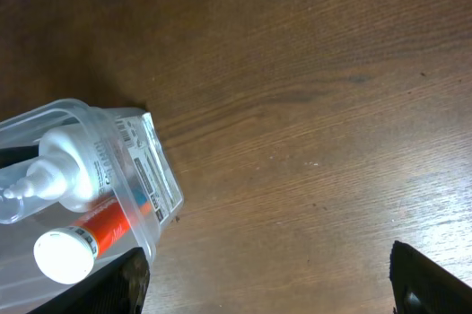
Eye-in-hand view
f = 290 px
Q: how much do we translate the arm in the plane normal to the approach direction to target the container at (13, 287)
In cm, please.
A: 31 centimeters to the left, 23 centimeters down
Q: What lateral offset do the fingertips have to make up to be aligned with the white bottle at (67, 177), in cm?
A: 12 centimeters to the left
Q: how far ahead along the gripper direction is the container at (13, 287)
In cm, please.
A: 19 centimeters
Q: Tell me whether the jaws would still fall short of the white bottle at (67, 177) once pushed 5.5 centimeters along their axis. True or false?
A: true
